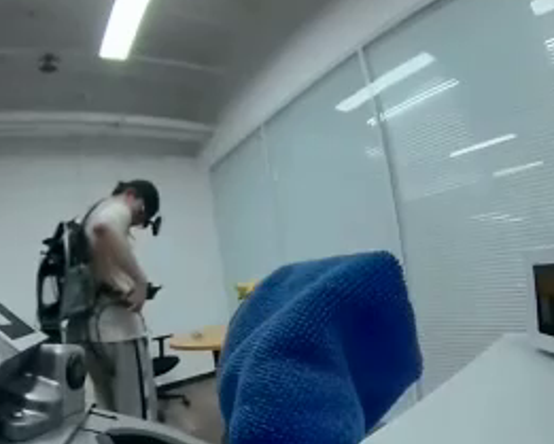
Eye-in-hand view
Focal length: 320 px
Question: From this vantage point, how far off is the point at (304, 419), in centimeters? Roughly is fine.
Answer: roughly 7 cm

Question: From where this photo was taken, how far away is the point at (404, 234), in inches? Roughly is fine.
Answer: roughly 68 in

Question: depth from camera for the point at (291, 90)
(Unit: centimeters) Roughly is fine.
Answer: roughly 250 cm

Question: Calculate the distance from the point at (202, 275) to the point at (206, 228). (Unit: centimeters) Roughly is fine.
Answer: roughly 52 cm

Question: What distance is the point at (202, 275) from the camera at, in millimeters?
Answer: roughly 3340 mm

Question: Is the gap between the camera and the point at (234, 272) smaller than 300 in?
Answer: yes

